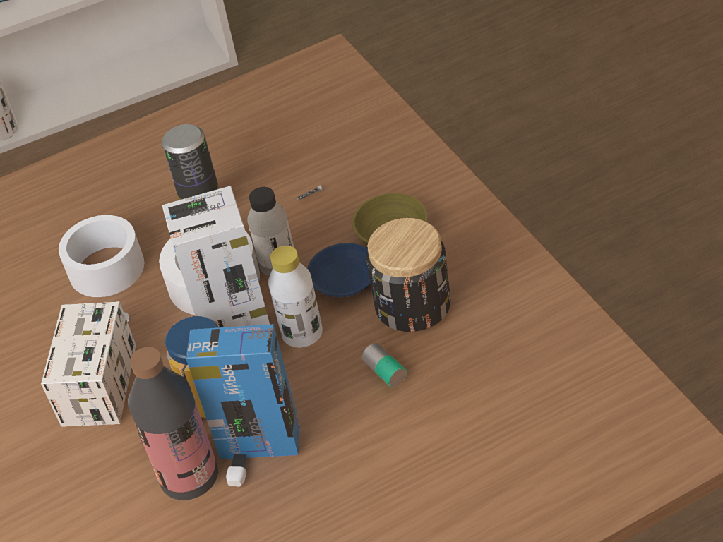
How far are the can at (189,161) and the bottle at (294,298) from each other? Use centimeters. No need to be exact.
Answer:
25
How far are the box at (244,390) and pixel (299,284) from each other? Use centimeters. No need to be exact.
Answer:
17
How far are pixel (292,257) and pixel (345,73) from each other? Use centimeters. No need to be exact.
Answer:
50
